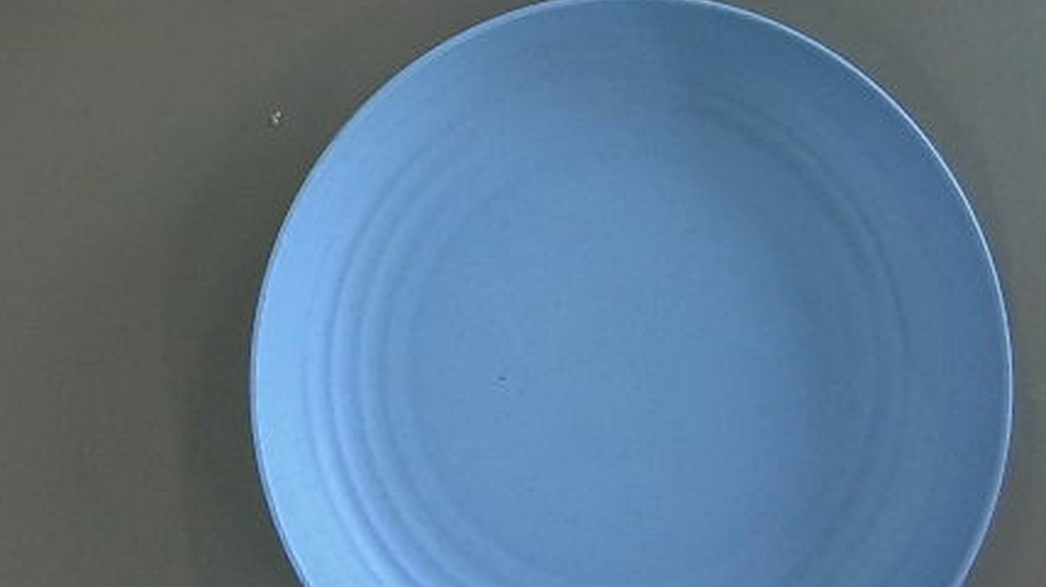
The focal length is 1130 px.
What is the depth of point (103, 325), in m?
0.338
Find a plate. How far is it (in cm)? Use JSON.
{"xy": [627, 359], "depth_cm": 34.8}
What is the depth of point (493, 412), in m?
0.342
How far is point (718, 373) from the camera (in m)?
0.349
